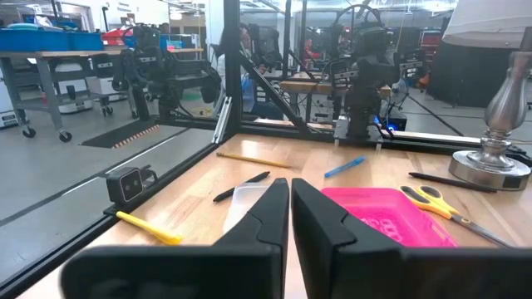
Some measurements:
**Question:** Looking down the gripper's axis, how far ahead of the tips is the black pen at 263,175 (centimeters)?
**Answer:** About 39 centimeters.

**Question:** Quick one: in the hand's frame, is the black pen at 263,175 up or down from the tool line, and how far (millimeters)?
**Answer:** Move 184 millimeters down.

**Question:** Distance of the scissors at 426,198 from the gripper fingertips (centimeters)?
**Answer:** The scissors at 426,198 is 44 centimeters away.

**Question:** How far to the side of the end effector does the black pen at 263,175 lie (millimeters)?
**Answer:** 16 millimeters left, approximately.

